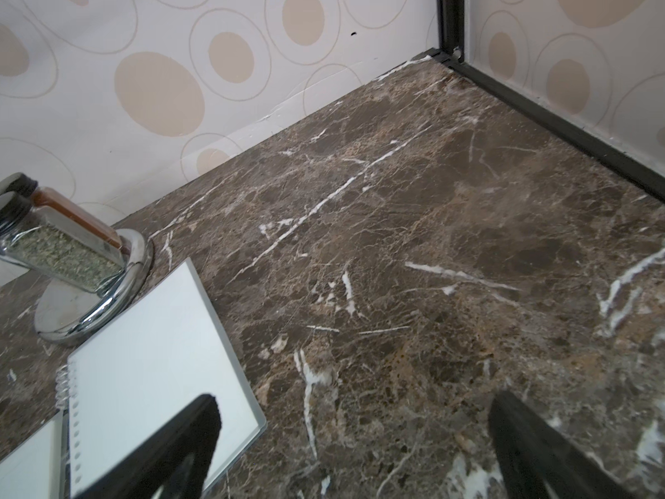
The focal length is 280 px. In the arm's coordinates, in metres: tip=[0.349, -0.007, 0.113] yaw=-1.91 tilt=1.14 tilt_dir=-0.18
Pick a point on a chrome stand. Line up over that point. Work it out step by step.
Chrome stand: at (71, 314)
Going straight down, the gripper lands at: (410, 437)
Offset right in the picture ≈ -0.364 m
Offset up in the picture ≈ 0.115 m
Picture right, in the arm's axes = (cos(yaw), sin(yaw)) = (cos(-1.91), sin(-1.91)) = (-0.333, -0.943)
Picture up, in the arm's axes = (-sin(yaw), cos(yaw)) = (0.943, -0.333)
Move = offset right · picture right + offset up · picture up = -0.364 · (-0.333, -0.943) + 0.115 · (0.943, -0.333) = (0.230, 0.305) m
New position = tip + move = (0.349, -0.007) + (0.230, 0.305) = (0.579, 0.298) m
Distance to move = √(0.230² + 0.305²) = 0.382 m
Lined up to begin with (within 0.02 m)? 0.382 ≥ 0.02, so no
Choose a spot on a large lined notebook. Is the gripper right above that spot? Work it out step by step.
Large lined notebook: at (160, 357)
Going straight down, the gripper lands at: (410, 437)
Offset right in the picture ≈ -0.225 m
Offset up in the picture ≈ 0.064 m
Picture right, in the arm's axes = (cos(yaw), sin(yaw)) = (cos(-1.91), sin(-1.91)) = (-0.333, -0.943)
Picture up, in the arm's axes = (-sin(yaw), cos(yaw)) = (0.943, -0.333)
Move = offset right · picture right + offset up · picture up = -0.225 · (-0.333, -0.943) + 0.064 · (0.943, -0.333) = (0.135, 0.191) m
New position = tip + move = (0.349, -0.007) + (0.135, 0.191) = (0.484, 0.184) m
Distance to move = √(0.135² + 0.191²) = 0.234 m
Lined up (within 0.02 m)? 0.234 ≥ 0.02, so no
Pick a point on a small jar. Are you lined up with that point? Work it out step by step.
Small jar: at (32, 234)
Going straight down, the gripper lands at: (410, 437)
Offset right in the picture ≈ -0.307 m
Offset up in the picture ≈ 0.144 m
Picture right, in the arm's axes = (cos(yaw), sin(yaw)) = (cos(-1.91), sin(-1.91)) = (-0.333, -0.943)
Picture up, in the arm's axes = (-sin(yaw), cos(yaw)) = (0.943, -0.333)
Move = offset right · picture right + offset up · picture up = -0.307 · (-0.333, -0.943) + 0.144 · (0.943, -0.333) = (0.238, 0.242) m
New position = tip + move = (0.349, -0.007) + (0.238, 0.242) = (0.587, 0.235) m
Distance to move = √(0.238² + 0.242²) = 0.339 m
Lined up (within 0.02 m)? 0.339 ≥ 0.02, so no
